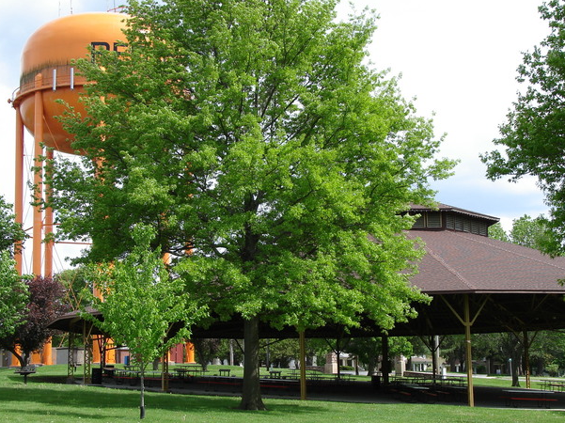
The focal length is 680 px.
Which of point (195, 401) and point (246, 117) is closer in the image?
point (246, 117)

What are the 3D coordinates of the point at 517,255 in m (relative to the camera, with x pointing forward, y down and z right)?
(30.63, 2.00, 10.77)

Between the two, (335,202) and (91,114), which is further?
(91,114)

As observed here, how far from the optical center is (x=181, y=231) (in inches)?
839

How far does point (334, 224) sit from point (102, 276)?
7038mm

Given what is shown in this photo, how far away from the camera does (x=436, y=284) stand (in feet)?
83.9

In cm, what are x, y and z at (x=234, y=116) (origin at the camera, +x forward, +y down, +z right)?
(1956, -275, -138)

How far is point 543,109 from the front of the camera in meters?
14.4

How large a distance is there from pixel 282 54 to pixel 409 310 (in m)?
9.35

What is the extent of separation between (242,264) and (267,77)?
18.8ft

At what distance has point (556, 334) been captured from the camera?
191 ft

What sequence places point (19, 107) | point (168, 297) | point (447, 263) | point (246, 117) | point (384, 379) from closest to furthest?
point (168, 297)
point (246, 117)
point (447, 263)
point (384, 379)
point (19, 107)

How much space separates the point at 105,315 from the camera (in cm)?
1619

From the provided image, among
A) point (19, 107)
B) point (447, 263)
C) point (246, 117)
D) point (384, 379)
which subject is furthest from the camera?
point (19, 107)

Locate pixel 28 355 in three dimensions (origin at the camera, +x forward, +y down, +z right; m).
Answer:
(52.06, 11.07, -19.45)

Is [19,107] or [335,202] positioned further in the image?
[19,107]

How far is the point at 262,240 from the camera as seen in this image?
2146 cm

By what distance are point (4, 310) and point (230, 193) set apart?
34.8ft

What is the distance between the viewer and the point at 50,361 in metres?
57.2

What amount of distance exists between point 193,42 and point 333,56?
4612mm

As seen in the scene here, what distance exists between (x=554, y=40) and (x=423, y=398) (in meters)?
18.0

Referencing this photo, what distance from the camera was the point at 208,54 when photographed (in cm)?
2155

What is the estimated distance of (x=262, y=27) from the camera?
68.1ft
